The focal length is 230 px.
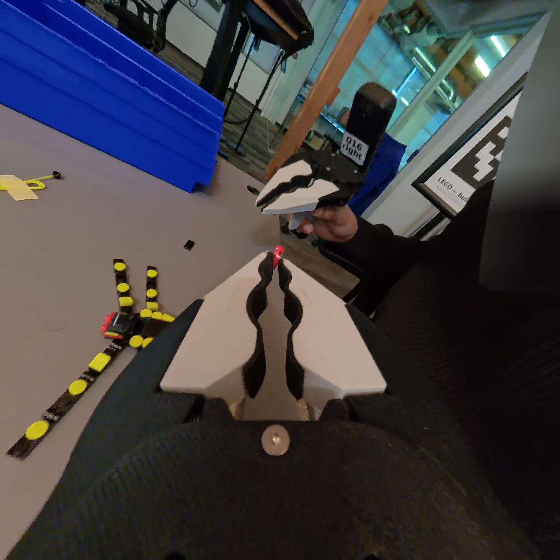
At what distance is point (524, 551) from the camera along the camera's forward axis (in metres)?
0.041

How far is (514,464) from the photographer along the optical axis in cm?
15.9

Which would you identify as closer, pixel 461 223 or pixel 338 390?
pixel 338 390

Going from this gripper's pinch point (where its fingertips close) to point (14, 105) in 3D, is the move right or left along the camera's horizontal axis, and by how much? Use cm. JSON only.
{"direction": "left", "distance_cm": 30.8}

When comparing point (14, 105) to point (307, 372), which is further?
point (14, 105)

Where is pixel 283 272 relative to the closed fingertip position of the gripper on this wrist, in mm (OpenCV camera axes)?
(2, 11, -30)

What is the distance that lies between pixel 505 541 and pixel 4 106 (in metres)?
0.494

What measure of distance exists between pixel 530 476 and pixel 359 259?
0.300 meters

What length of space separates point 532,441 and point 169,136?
1.536 feet

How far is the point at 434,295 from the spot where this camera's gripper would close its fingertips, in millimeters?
208

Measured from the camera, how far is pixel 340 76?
86.31 inches

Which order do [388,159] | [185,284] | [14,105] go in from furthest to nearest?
[388,159], [14,105], [185,284]

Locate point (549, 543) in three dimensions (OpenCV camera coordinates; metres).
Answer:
(0.148, 0.145, 0.129)

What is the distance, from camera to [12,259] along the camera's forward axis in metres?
0.175

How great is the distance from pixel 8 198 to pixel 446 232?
468mm

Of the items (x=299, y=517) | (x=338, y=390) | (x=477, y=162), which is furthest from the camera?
(x=477, y=162)

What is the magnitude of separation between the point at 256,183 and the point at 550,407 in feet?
1.869

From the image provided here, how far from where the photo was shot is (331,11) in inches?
174.75

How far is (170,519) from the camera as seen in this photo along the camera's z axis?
0.040 m

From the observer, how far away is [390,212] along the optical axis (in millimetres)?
2762

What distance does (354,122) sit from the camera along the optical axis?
0.276m

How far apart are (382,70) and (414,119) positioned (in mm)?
2391

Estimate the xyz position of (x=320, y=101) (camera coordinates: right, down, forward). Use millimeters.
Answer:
(399, -1748, 2306)

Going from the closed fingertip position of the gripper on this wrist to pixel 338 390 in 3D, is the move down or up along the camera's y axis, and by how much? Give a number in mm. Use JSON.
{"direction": "down", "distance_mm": 44}

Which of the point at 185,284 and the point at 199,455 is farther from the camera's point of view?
the point at 185,284

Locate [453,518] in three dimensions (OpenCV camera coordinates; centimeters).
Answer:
(3.0, 4.1, 4.0)

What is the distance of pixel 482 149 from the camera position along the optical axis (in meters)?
0.620
